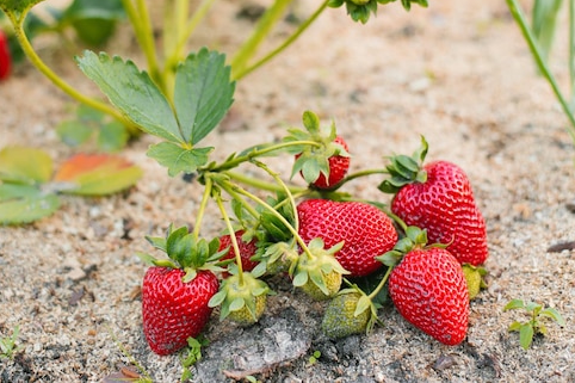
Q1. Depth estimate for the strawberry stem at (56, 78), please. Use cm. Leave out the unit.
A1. 43.4

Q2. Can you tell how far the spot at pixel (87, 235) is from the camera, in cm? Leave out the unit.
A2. 44.2

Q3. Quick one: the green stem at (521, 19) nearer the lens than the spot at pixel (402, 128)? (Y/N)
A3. Y

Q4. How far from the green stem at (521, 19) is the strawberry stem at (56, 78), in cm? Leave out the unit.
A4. 17.1

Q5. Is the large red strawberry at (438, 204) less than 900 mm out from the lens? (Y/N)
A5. Y

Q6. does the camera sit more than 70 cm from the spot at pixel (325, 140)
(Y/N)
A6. N

